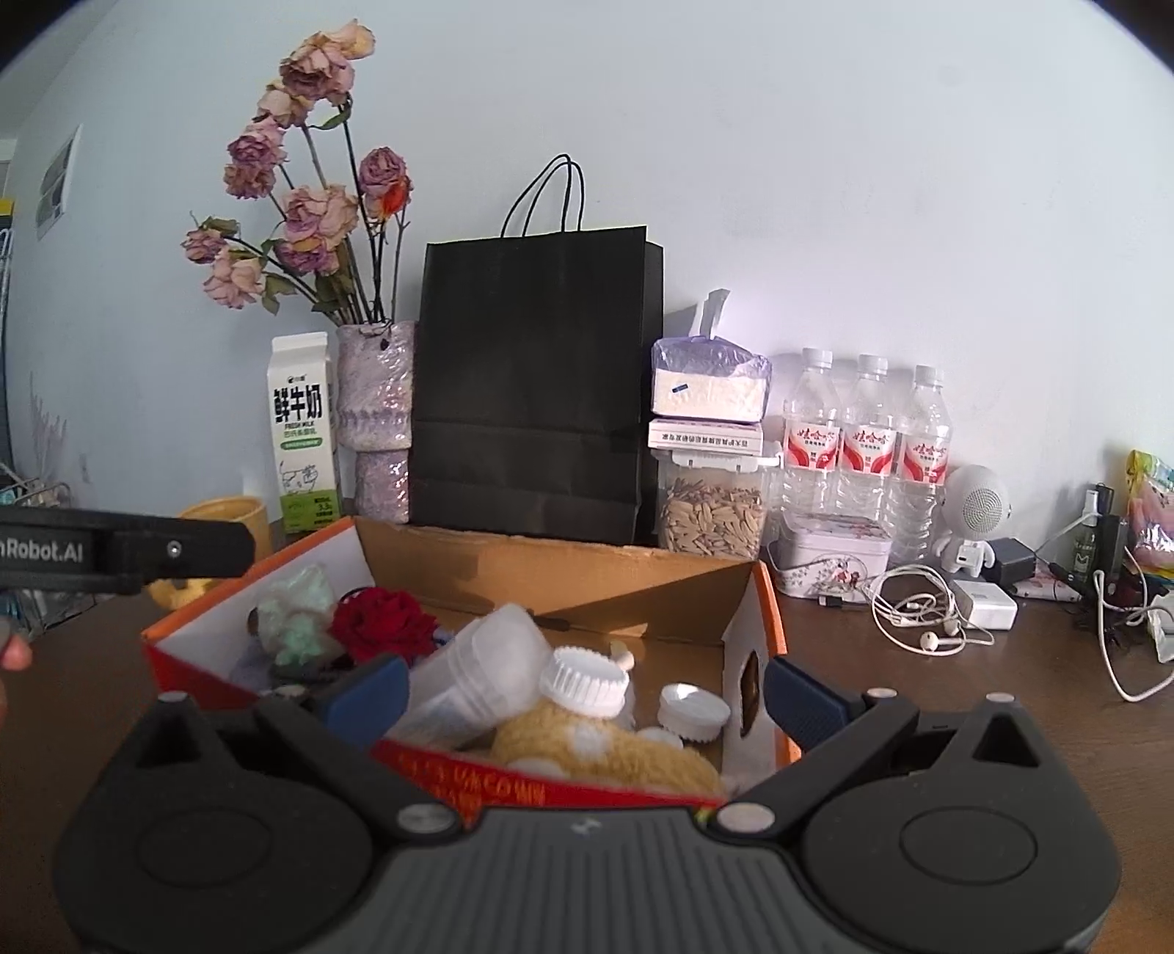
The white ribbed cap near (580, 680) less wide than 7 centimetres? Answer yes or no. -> Yes.
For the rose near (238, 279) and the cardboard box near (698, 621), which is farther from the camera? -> The rose.
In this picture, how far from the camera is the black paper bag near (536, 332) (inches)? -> 20.1 inches.
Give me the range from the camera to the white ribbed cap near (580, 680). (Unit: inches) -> 9.2 inches.
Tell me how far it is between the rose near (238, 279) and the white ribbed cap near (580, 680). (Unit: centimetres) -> 56.2 centimetres.
